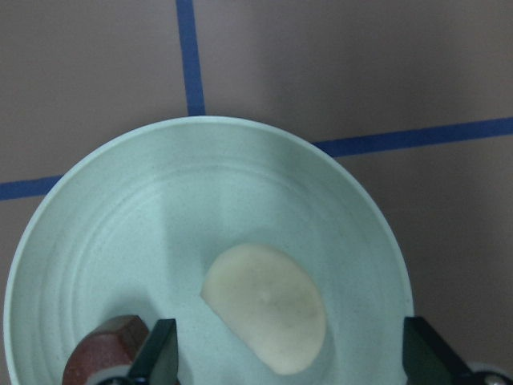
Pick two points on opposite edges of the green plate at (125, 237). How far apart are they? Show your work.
True size ≈ 18.5 cm
Edge pixels: (17, 250), (399, 250)
Apparent size = 399 − 17 = 382 px
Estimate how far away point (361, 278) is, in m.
0.194
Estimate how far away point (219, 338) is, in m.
0.200
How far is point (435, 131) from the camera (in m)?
0.208
